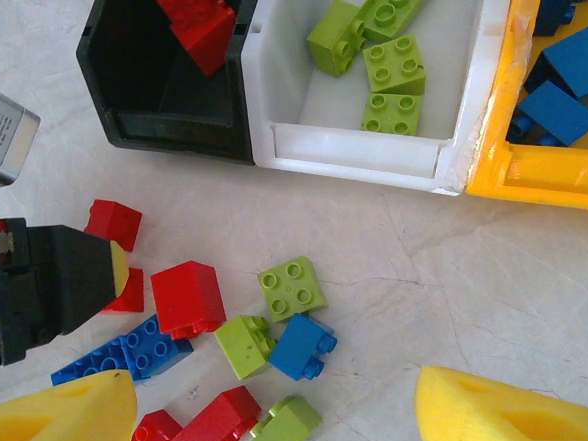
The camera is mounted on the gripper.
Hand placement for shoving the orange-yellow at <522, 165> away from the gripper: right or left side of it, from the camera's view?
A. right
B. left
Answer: B
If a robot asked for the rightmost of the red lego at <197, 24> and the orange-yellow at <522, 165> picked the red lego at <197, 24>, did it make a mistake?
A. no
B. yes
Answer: B
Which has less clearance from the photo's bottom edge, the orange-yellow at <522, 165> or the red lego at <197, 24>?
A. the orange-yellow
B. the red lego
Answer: A
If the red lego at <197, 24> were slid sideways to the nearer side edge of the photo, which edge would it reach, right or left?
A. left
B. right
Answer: A
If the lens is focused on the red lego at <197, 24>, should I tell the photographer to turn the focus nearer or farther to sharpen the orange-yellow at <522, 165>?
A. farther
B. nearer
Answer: B
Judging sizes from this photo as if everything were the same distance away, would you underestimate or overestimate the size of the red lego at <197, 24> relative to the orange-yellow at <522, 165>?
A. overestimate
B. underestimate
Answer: B
